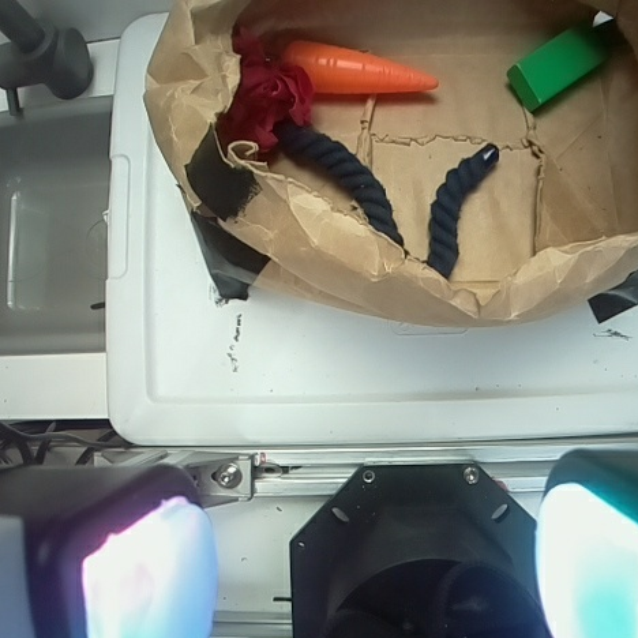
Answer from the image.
The green block is roughly 30mm across.
Judging by eye, the green block is 266mm from the camera.
